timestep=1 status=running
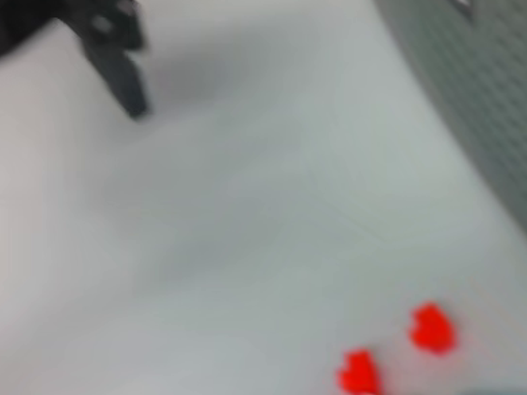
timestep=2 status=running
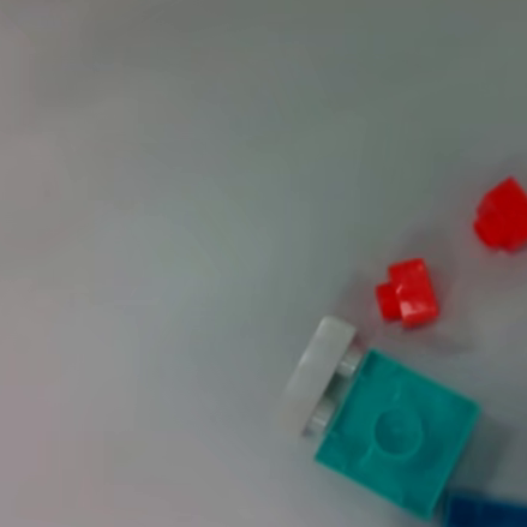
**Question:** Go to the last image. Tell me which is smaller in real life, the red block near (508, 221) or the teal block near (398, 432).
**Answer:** The red block.

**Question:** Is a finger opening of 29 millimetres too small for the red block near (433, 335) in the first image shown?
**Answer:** No.

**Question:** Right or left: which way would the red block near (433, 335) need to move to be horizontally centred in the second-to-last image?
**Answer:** Left.

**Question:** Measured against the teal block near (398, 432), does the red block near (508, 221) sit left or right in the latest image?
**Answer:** Right.

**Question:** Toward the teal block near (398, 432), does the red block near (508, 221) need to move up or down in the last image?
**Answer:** Down.

